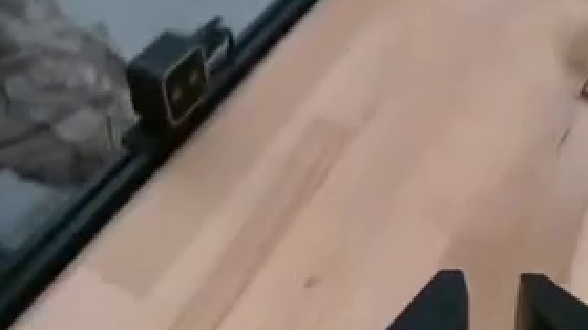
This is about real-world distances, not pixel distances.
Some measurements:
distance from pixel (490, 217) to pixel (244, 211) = 16.0 cm
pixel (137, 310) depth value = 39.7 cm
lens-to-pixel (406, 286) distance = 40.8 cm
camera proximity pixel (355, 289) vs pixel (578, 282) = pixel (578, 282)
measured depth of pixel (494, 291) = 40.7 cm
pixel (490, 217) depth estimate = 44.2 cm
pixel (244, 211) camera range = 44.1 cm
